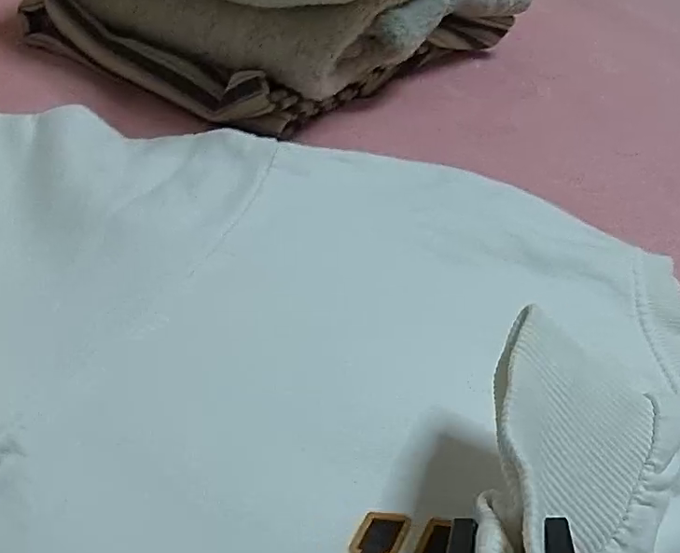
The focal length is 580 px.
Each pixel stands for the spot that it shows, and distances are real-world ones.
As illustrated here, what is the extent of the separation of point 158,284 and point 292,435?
65 millimetres

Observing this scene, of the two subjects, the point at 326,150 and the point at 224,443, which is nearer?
the point at 224,443

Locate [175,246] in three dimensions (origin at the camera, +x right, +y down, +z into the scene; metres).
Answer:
(-0.055, -0.011, 0.186)

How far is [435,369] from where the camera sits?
0.564 ft

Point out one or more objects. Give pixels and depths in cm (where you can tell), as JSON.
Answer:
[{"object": "white sweatshirt", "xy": [63, 357], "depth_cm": 15.5}, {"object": "ribbed sleeve cuff", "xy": [567, 432]}]

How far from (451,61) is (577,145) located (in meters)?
0.097

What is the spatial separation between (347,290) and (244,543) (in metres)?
0.085

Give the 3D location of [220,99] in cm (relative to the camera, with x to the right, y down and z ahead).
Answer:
(-5.6, -7.9, 24.6)

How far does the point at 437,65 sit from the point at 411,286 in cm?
19.6

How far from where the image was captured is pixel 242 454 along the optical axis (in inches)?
5.74

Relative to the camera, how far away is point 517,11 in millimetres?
331

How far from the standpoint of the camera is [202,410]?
152mm

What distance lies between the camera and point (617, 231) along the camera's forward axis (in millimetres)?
255

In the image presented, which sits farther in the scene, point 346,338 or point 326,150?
point 326,150

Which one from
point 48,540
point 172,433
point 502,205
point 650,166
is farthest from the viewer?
point 650,166

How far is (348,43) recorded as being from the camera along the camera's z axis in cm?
24.3

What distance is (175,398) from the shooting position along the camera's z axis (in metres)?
0.153

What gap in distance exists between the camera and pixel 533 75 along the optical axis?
13.96 inches
